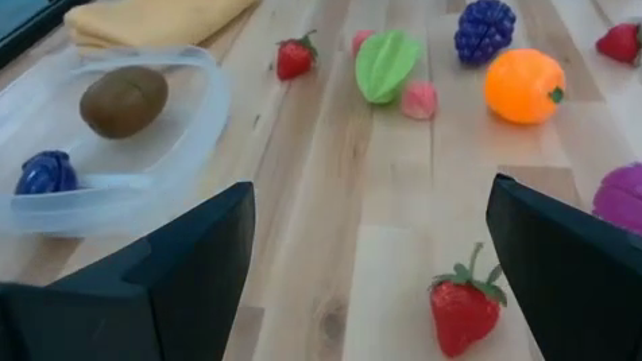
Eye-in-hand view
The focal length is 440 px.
If this photo were printed across a two-page spread, which page would the kiwi be on, left or right?
1) right 2) left
2
If the arm reached for the image centre instead of the kiwi, which way would it need to shift to reach the kiwi, left or right?
1) right 2) left
2
If each object's y is its pixel distance from the top edge of the image, which is farther from zero, the tupperware or the kiwi?
1) the tupperware 2) the kiwi
1
If the left and right halves of the photo were swapped, would the tupperware end up in the left half?
1) yes 2) no
2
If this photo were mirrored left to right, would the tupperware end up on the right half?
1) no 2) yes
2
